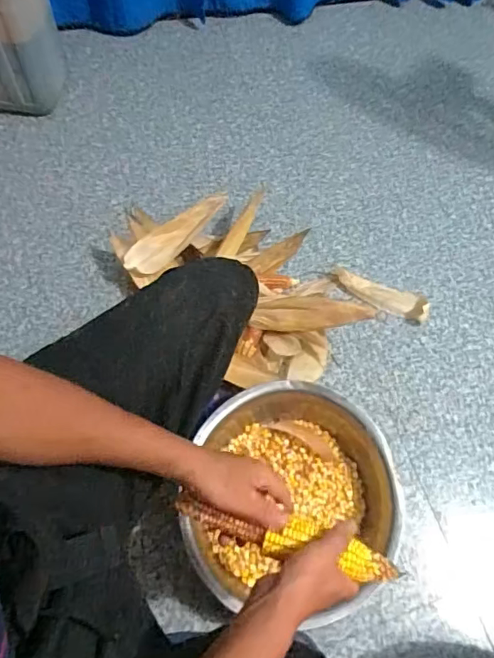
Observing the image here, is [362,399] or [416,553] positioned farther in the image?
[362,399]

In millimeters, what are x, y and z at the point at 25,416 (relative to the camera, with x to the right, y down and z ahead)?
(-183, 68, 440)

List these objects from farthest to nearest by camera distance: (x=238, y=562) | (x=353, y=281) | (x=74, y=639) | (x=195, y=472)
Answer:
(x=353, y=281), (x=238, y=562), (x=195, y=472), (x=74, y=639)

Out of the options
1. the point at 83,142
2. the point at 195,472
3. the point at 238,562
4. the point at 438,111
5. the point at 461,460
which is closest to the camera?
the point at 195,472

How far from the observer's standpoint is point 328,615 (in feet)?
2.386

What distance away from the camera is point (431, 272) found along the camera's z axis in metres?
1.075

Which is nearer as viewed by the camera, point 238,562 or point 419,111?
point 238,562

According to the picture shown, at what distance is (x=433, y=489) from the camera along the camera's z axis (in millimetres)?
900

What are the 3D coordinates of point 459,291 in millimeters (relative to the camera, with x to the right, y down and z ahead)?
(463, -88, 1061)

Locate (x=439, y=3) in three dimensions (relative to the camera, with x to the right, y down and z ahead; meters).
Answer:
(0.597, -1.012, 1.413)

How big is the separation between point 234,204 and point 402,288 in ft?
1.379

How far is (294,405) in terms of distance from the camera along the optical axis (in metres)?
0.897

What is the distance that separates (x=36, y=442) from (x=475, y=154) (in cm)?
121.8

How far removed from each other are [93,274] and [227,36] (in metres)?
0.823

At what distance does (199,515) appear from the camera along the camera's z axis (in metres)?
0.561

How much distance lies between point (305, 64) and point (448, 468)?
1.088m

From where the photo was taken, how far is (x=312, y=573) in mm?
499

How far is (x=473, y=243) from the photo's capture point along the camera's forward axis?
43.81 inches

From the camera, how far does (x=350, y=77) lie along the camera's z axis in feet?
4.333

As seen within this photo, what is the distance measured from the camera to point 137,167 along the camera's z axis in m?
1.149

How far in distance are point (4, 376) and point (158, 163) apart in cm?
84.3

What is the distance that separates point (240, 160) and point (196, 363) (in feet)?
2.480

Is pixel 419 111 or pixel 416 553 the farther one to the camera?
pixel 419 111
